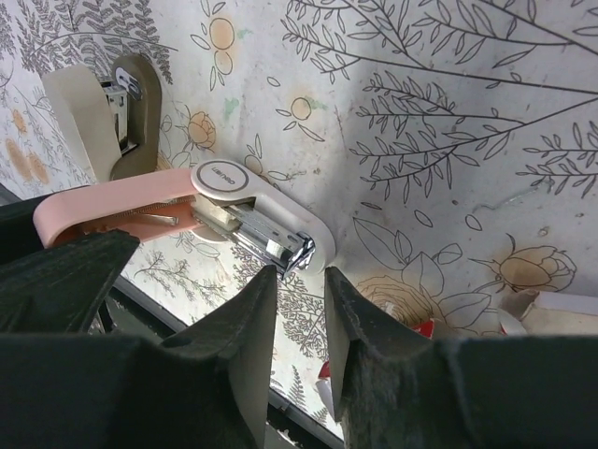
Question: I want to know how far the surface at (469, 298) is from the camera. In inches, please. Answer in JSON.
Answer: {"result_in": 4.9}

Question: What's the z-distance of the surface at (24, 20) from the camera? In inches, please. Answer in JSON.
Answer: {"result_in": 8.5}

Question: So how far away from us is the surface at (36, 185) in this picture? In inches, please. Answer in JSON.
Answer: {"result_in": 12.9}

